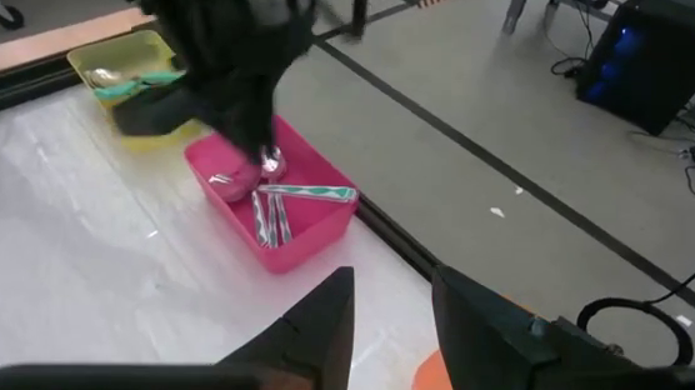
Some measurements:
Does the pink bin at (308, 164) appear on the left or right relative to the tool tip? It's left for the pink bin at (308, 164).
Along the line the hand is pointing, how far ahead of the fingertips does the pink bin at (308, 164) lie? I'd say 40.2 centimetres.
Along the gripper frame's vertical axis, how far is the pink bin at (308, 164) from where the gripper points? You'd move 6.6 centimetres down.
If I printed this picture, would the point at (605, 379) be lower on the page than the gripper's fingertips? Yes.
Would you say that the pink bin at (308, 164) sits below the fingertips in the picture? No.
